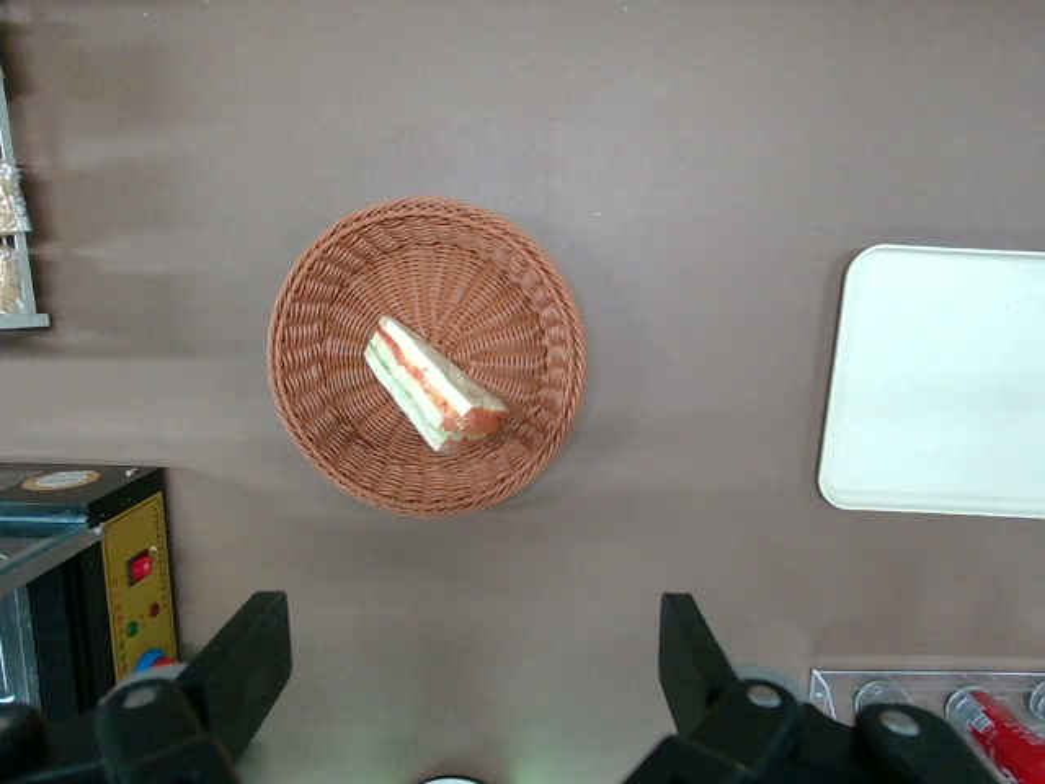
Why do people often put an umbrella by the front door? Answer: It is easy to grab on the way out when it looks like rain.
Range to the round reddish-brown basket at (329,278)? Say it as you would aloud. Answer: Five hundred ninety-five millimetres
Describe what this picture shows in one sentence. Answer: A robot's gripper is above a grey-brown surface with a sandwich in a round wicker basket, a pale tray to the right, a black and yellow machine to the left, and some cans in a clear container at the lower right.
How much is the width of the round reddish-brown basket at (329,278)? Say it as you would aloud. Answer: Two hundred ninety-two millimetres
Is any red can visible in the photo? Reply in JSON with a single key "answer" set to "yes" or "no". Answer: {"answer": "yes"}
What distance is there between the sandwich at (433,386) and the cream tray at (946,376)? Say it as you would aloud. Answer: Five hundred millimetres
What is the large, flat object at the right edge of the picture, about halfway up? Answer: It is a pale, rectangular tray with rounded corners.
